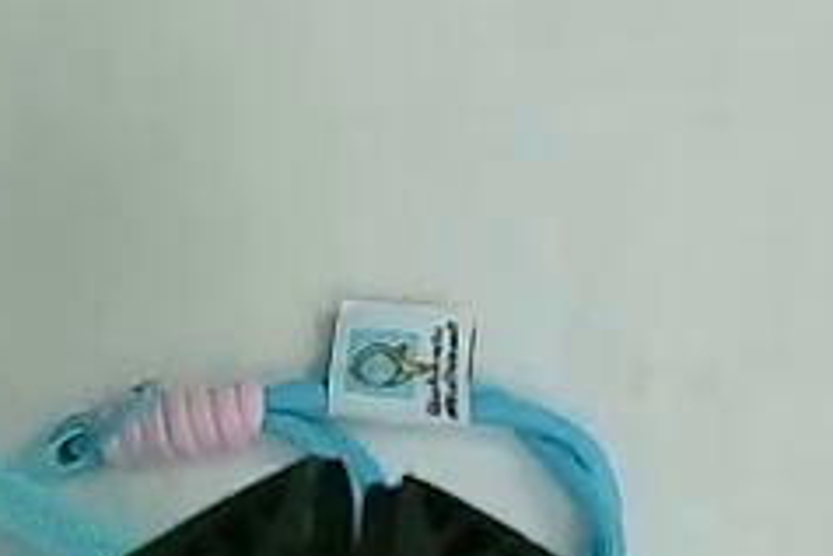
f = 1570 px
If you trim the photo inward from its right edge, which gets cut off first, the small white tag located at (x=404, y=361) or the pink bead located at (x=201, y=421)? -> the small white tag
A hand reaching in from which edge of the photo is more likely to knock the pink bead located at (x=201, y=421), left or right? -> left
